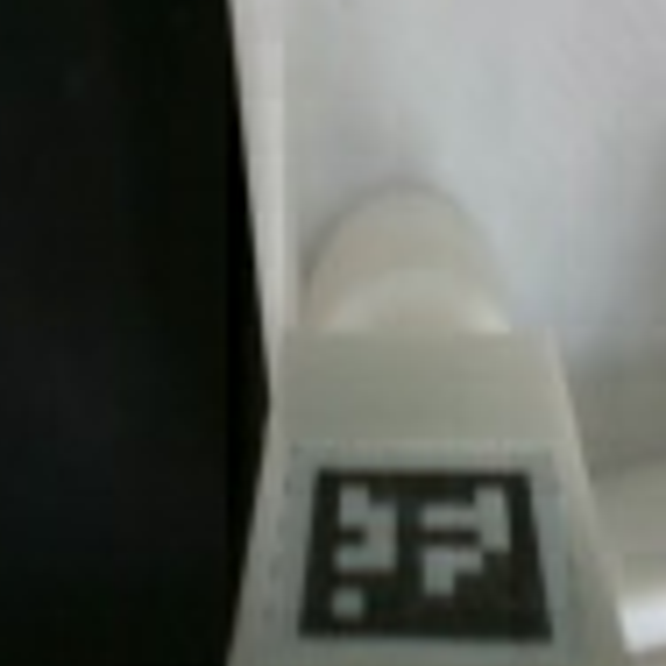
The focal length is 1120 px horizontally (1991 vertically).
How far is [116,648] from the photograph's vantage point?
171 mm

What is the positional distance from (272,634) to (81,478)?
0.09 m

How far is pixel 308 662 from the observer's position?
0.08 metres

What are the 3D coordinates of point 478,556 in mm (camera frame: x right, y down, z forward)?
(11, 10, 85)

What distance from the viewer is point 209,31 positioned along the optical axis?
157 millimetres

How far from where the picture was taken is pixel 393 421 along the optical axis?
0.317 feet

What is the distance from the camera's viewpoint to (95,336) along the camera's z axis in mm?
164

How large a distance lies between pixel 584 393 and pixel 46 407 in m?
0.08

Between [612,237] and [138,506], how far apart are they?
0.07 metres

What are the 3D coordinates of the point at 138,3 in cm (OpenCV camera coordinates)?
(-2.7, -2.6, 15.6)

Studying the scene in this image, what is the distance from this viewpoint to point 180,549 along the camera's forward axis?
16.9 cm

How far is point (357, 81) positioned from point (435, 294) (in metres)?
0.03

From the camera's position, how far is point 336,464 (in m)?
0.09

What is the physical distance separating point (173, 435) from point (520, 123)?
2.23 inches

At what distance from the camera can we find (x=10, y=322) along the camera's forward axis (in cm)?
16.3

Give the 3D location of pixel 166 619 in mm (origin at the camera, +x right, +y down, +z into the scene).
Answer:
(-25, 25, 170)

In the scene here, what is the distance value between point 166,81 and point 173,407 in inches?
1.06

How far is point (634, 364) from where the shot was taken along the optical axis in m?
0.16
